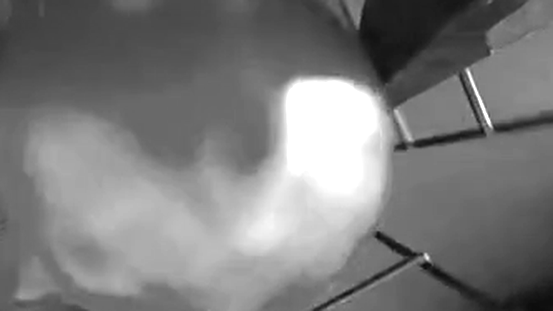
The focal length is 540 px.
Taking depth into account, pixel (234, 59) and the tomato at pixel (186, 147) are 0.014 metres apart.
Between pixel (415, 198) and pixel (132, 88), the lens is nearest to pixel (132, 88).
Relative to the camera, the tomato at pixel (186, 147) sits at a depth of 0.070 metres.
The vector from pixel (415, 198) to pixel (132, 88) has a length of 0.153 metres.
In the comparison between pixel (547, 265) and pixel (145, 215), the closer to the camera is pixel (145, 215).
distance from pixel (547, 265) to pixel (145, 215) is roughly 0.186 metres
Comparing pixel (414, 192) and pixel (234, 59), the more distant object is pixel (414, 192).
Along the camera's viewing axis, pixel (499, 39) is 0.073 metres out.
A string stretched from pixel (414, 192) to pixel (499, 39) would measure 0.135 metres.
